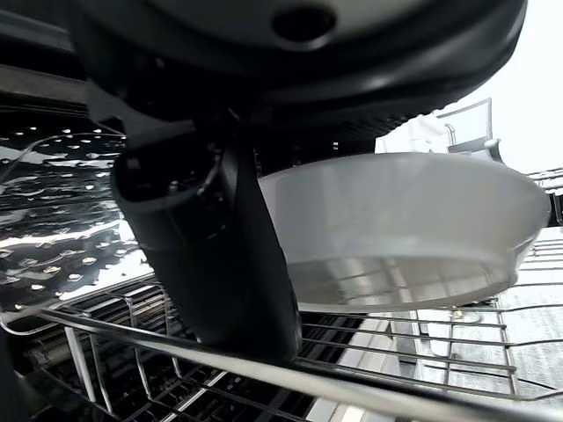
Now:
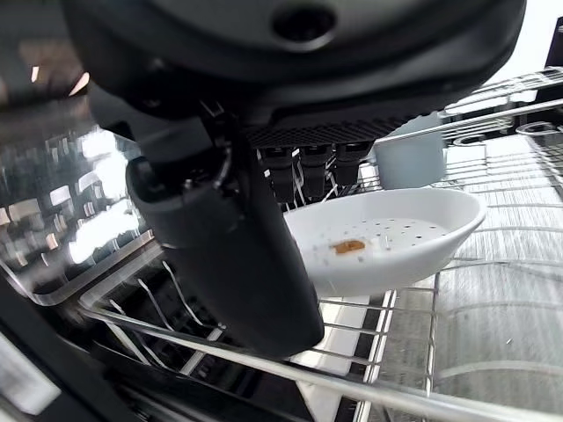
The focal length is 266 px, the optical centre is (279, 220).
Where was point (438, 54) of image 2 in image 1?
on the gripper
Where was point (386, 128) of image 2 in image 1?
on the gripper
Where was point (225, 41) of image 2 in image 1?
on the gripper
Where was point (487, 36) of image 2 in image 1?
on the gripper
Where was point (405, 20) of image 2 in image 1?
on the gripper
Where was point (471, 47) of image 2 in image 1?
on the gripper
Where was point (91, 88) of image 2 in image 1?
on the gripper
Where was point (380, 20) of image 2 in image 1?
on the gripper
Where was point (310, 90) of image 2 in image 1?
on the gripper
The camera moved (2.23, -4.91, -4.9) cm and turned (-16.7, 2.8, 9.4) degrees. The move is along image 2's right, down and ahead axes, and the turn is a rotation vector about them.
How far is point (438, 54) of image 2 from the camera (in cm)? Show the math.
In image 1: it moves with the camera, so can't triangulate
Depth by eye ≈ 4.7 cm
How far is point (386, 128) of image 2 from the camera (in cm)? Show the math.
In image 1: it moves with the camera, so can't triangulate
Depth by eye ≈ 7.0 cm
